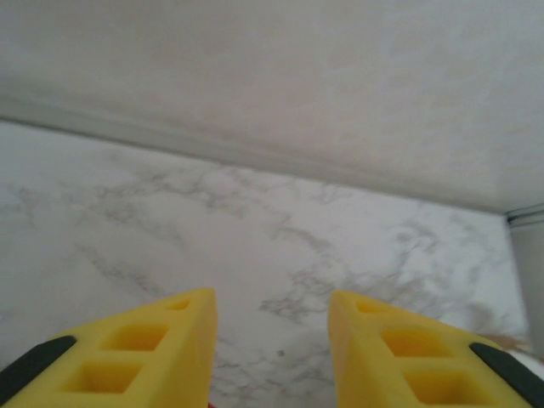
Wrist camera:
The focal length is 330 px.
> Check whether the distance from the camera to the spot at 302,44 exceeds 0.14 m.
yes
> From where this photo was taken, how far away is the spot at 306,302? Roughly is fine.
0.41 m
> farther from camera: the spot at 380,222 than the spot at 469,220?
no
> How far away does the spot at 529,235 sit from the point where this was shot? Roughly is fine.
0.70 m
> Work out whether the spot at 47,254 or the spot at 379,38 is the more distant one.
the spot at 47,254
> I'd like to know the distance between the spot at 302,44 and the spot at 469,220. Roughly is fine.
0.53 m
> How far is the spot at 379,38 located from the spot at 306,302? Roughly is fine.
0.30 m
